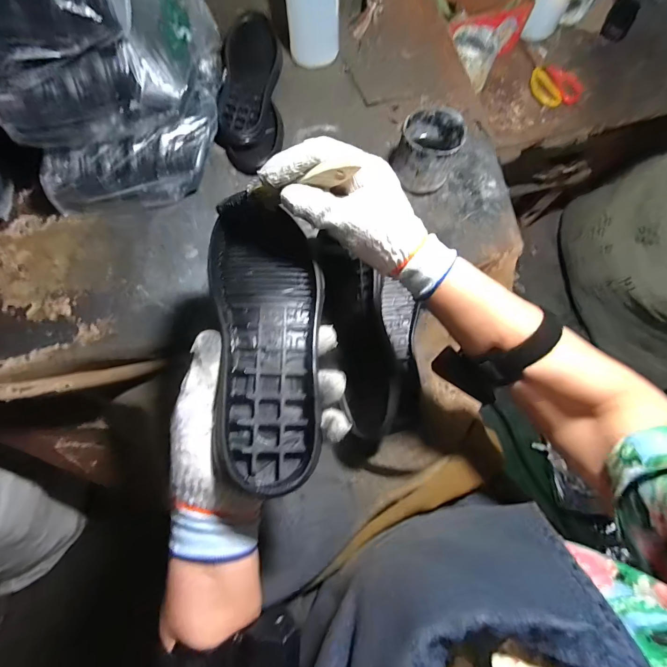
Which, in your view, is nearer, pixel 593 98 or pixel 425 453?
pixel 425 453

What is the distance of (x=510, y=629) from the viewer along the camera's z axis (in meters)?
0.175

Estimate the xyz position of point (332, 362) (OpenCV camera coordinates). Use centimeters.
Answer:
(-0.2, 4.1, 47.7)

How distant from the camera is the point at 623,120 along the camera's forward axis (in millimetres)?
719

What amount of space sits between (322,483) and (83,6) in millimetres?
606

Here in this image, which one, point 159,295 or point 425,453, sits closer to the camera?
point 425,453

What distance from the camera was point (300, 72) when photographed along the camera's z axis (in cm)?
66.2

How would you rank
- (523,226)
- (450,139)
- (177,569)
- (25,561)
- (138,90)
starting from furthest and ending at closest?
(523,226) > (25,561) > (450,139) > (138,90) > (177,569)

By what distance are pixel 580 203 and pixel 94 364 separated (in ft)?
4.338

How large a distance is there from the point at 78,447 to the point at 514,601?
0.717 m

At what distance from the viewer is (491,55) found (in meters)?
0.630

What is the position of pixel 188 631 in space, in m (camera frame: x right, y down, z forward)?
(-0.103, 0.211, 0.239)

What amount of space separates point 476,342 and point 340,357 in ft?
0.676

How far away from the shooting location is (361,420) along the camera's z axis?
450 mm

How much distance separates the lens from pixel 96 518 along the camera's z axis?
940 mm

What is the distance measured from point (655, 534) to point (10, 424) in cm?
89.2

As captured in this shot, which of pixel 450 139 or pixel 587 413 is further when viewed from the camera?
pixel 450 139

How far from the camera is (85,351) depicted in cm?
47.2

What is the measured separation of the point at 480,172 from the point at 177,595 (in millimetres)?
685

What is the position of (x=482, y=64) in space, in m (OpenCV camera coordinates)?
(0.280, -0.504, 0.634)

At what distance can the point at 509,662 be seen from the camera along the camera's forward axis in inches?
7.26

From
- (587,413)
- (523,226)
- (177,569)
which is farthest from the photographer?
(523,226)

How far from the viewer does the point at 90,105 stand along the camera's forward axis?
434 millimetres
